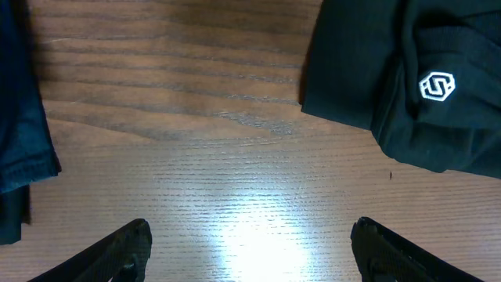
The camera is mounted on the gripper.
The off-center distance of the white logo from the gripper centerline is 11.0 cm right.
Projected onto the approach axis, the distance from the fingertips to the white logo comes to 7.8 cm.
The gripper's vertical error to the white logo, expressed in its own frame, is 3.7 cm up.
The along-axis distance from the fingertips to the black garment at (390, 41) works out to 11.4 cm.
